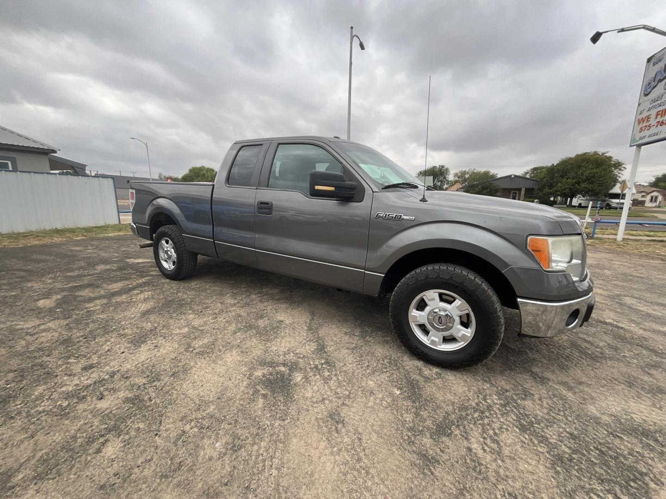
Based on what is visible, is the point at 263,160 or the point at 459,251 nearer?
the point at 459,251

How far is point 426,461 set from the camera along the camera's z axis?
4.75ft

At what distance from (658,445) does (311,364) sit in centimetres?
207

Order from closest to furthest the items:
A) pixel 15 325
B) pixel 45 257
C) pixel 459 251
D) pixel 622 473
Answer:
pixel 622 473
pixel 459 251
pixel 15 325
pixel 45 257

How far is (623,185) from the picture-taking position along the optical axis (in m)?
10.5

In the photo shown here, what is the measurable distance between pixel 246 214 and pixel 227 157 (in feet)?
2.95

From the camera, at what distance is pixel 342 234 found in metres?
2.53

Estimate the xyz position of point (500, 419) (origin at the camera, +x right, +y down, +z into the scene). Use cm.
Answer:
(103, 104, 173)

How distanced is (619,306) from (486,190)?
39.9 m

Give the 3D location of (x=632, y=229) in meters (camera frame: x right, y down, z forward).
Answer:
(15.06, -0.99, 14.20)

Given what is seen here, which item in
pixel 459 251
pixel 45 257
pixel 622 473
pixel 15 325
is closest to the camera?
pixel 622 473

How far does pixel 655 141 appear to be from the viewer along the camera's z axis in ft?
28.1

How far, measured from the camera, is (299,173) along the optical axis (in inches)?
115

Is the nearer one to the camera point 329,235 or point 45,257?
point 329,235

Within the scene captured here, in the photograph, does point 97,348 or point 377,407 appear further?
point 97,348

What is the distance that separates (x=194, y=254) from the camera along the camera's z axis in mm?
3928

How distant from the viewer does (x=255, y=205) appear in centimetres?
309

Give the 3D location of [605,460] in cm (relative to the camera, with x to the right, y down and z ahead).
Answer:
(141, 110, 147)

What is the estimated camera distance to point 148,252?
19.4 feet

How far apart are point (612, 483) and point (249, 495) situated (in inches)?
67.4

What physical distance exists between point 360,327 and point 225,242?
188 cm

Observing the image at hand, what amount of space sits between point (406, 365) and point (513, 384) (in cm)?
75

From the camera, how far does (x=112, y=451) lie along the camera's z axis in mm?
1433
